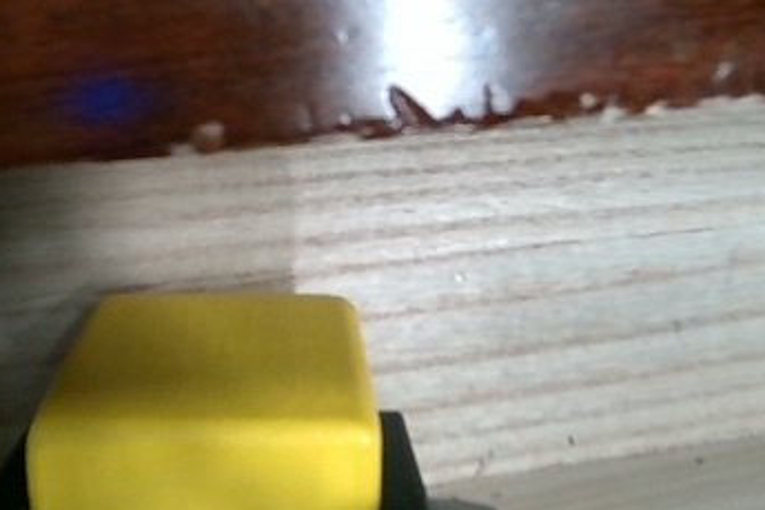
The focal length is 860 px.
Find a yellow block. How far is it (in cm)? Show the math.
Location: (205, 440)
Endpoints: (29, 484), (378, 484)
Size in the image = 378 − 29 = 349 px
Physical size ≈ 4.8 cm
Depth = focal length × physical size / size in the image = 860 × 4.8 / 349 = 11.8 cm
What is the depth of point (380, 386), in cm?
19.8
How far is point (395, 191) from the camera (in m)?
0.193
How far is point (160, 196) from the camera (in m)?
0.184
